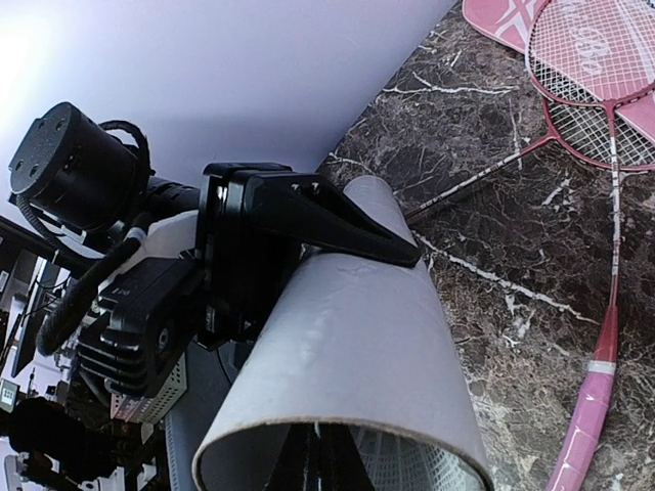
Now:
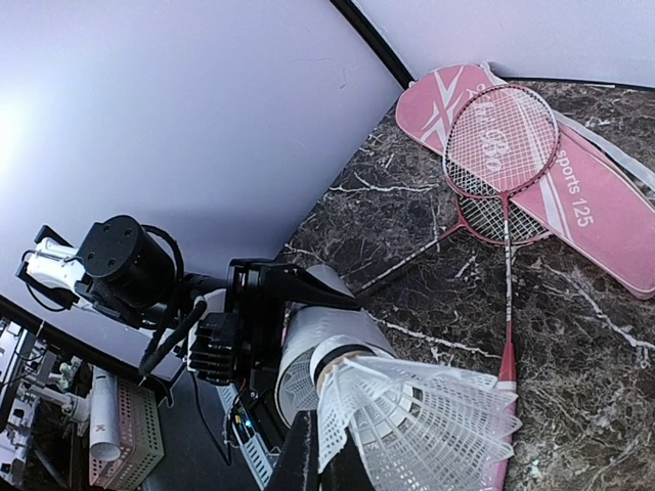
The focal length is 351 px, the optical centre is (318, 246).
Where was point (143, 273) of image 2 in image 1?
[83, 180]
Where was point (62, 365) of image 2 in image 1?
hidden
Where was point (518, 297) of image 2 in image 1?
[625, 242]
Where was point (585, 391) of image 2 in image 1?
out of view
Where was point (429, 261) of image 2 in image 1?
[508, 180]
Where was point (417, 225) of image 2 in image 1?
[492, 134]
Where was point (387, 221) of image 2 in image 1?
[453, 127]
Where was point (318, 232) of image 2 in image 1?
[369, 139]
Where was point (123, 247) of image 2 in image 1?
[52, 142]
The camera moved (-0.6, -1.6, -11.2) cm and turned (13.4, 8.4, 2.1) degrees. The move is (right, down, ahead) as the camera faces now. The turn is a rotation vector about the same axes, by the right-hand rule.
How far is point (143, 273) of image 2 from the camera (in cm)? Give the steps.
Match in image 1: (83, 180)
Lens distortion: too large to triangulate
Depth by eye ~ 24.1 cm
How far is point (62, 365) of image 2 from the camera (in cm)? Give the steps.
Match in image 1: hidden, so can't triangulate
Depth by eye ~ 98.9 cm
